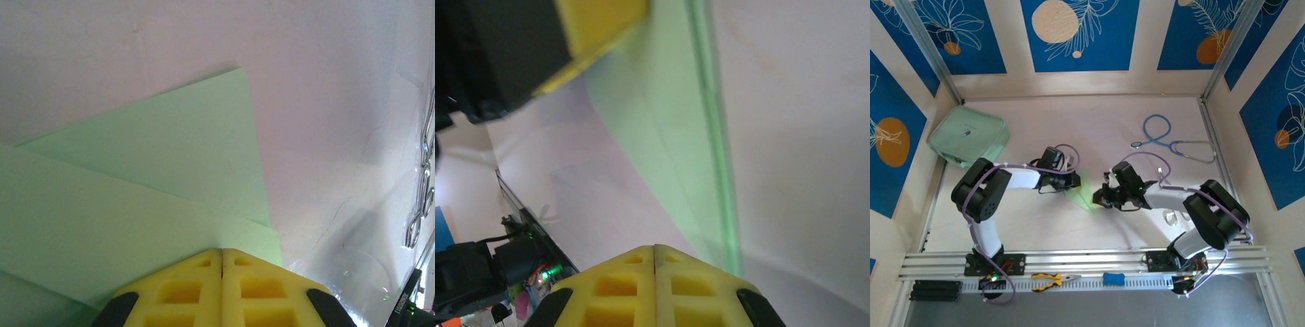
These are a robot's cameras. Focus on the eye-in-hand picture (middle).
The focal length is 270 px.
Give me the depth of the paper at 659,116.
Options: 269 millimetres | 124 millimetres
124 millimetres
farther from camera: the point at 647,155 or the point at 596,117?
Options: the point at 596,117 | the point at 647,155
the point at 596,117
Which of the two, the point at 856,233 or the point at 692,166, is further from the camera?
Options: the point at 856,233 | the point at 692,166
the point at 692,166
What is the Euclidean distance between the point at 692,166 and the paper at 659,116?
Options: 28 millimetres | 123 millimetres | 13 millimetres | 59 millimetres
28 millimetres
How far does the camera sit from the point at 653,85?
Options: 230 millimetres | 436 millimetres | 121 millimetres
121 millimetres
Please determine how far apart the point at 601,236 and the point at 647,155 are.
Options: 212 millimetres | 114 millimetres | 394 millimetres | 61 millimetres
114 millimetres
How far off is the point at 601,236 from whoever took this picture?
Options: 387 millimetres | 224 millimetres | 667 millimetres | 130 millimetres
224 millimetres
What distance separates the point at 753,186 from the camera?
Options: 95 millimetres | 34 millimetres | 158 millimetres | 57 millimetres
95 millimetres
